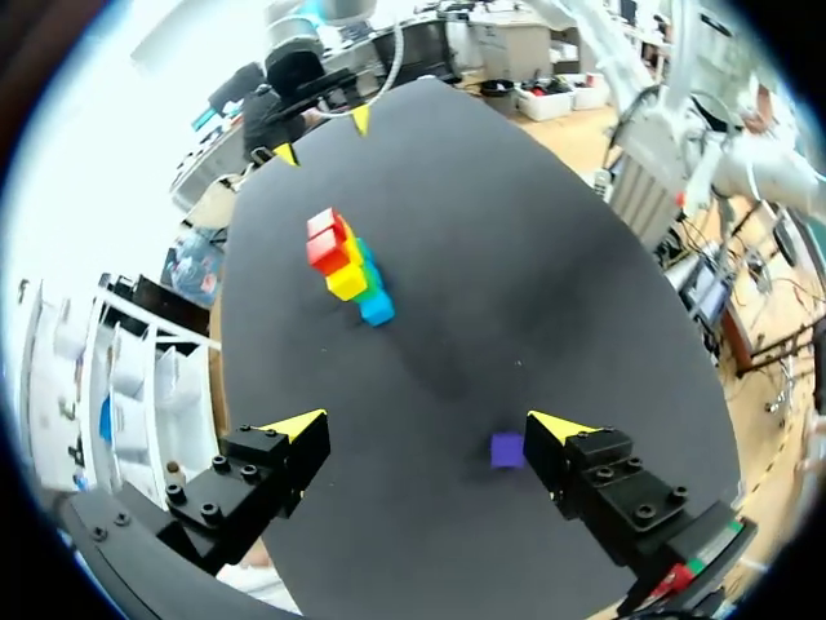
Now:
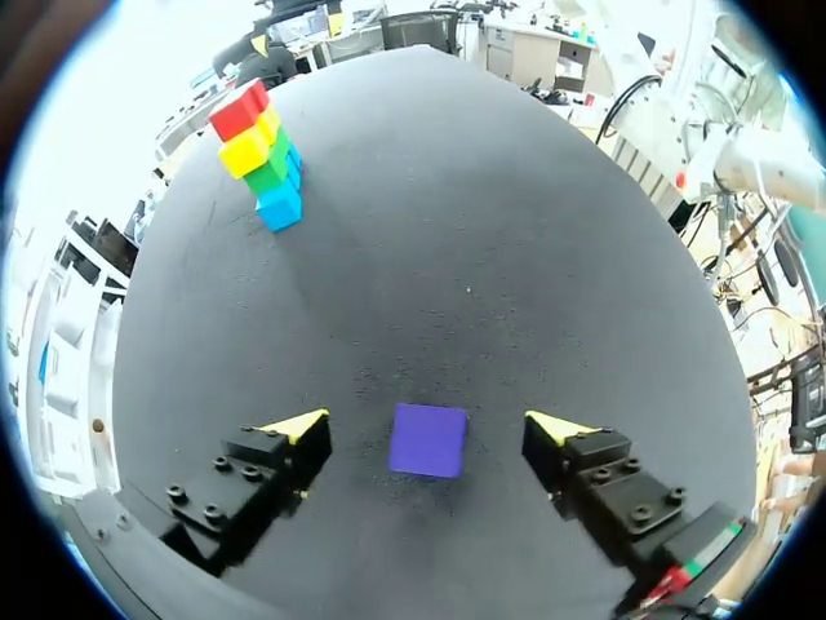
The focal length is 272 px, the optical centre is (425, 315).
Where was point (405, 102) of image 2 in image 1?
[440, 177]
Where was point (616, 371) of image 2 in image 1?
[606, 400]
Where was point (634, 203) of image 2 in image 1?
[631, 263]
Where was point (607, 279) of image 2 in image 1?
[603, 340]
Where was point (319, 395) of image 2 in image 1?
[440, 434]
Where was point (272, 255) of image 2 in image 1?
[381, 344]
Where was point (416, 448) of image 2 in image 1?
[501, 455]
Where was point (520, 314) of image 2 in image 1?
[548, 374]
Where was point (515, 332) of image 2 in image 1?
[545, 385]
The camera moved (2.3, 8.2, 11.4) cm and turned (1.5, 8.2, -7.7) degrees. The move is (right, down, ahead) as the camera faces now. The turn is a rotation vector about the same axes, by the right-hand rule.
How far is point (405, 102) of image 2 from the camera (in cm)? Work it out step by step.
In image 1: (440, 177)
Lens distortion: too large to triangulate
Depth ≈ 28.7 cm
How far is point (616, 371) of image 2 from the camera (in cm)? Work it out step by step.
In image 1: (606, 400)
Lens distortion: too large to triangulate
Depth ≈ 13.4 cm
